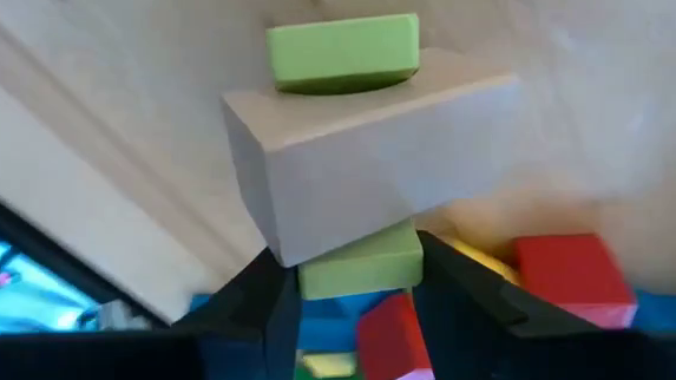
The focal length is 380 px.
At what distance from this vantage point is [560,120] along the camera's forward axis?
0.400ft

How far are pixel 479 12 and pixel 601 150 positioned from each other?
0.205ft

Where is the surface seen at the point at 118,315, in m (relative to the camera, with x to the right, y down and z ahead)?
(-0.131, 0.075, 0.226)

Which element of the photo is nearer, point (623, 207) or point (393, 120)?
point (393, 120)

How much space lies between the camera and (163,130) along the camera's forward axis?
14.4 cm

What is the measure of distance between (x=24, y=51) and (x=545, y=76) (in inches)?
6.73

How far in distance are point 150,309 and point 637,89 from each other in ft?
0.846

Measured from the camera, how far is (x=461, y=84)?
0.252 feet

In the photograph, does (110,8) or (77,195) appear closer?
(110,8)

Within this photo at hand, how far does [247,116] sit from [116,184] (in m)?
0.121

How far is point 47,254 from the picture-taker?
0.668 ft

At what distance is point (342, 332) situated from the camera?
17.2cm

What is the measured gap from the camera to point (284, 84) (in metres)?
0.079

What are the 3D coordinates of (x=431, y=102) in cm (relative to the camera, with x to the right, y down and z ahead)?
(1.8, -1.7, 7.4)

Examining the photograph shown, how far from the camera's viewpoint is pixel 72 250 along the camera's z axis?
0.204m

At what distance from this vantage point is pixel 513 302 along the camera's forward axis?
6.6 cm

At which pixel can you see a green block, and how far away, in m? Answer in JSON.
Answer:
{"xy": [360, 264], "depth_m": 0.088}

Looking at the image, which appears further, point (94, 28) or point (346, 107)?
point (94, 28)
